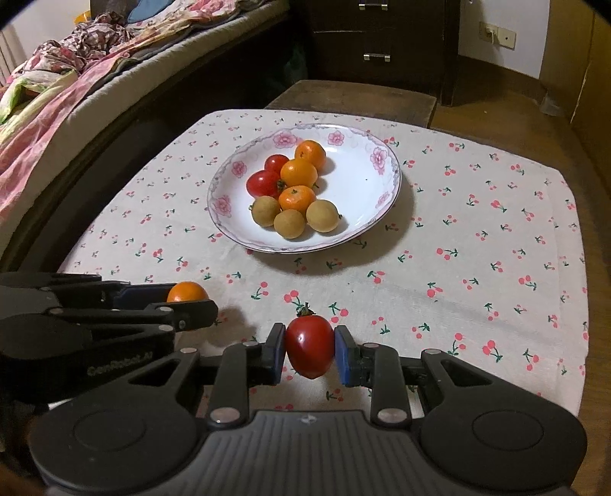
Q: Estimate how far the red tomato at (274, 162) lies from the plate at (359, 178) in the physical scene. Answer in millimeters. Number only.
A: 90
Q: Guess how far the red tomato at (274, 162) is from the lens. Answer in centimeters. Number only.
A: 28.4
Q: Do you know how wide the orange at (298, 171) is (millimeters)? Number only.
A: 36
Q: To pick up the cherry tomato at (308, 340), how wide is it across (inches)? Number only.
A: 1.1
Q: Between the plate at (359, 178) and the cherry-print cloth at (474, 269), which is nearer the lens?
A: cherry-print cloth
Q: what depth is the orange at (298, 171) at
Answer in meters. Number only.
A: 0.264
